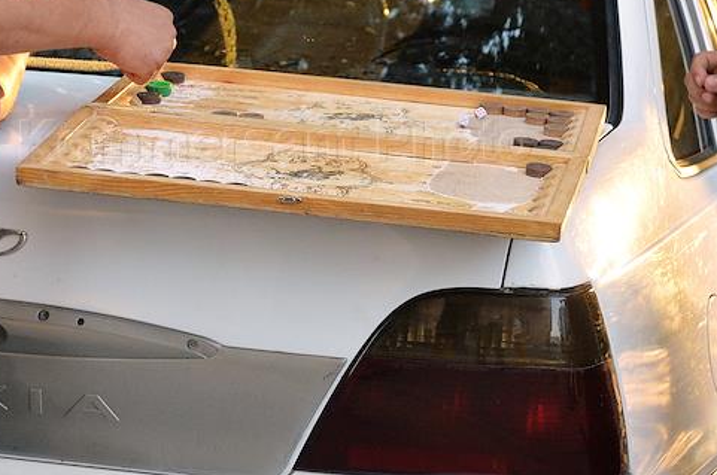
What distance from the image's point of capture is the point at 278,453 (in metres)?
2.58

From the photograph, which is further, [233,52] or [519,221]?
[233,52]

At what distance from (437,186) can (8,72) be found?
1.79ft

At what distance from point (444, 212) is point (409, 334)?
0.79 ft

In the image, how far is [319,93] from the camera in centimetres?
294

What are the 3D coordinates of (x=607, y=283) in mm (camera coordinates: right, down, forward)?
(305, 56, 2629)

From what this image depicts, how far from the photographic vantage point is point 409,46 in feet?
10.9

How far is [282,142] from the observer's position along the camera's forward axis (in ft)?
8.71

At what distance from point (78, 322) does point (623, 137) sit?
2.79 feet

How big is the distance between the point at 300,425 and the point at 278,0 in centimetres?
108

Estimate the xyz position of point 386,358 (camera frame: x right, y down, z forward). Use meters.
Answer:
(0.03, 0.15, 2.57)

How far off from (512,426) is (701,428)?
1.47 ft

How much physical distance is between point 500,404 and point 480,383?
1.4 inches

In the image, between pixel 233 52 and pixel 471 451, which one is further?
pixel 233 52

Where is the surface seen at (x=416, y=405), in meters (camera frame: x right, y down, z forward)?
(0.07, 0.20, 2.58)

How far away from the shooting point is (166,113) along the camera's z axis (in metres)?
2.74

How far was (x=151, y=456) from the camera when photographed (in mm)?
2605

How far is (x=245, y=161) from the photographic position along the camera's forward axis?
255 centimetres

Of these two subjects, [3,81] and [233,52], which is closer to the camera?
[3,81]

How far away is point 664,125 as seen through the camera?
3.08 meters

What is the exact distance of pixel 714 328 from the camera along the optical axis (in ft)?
9.94
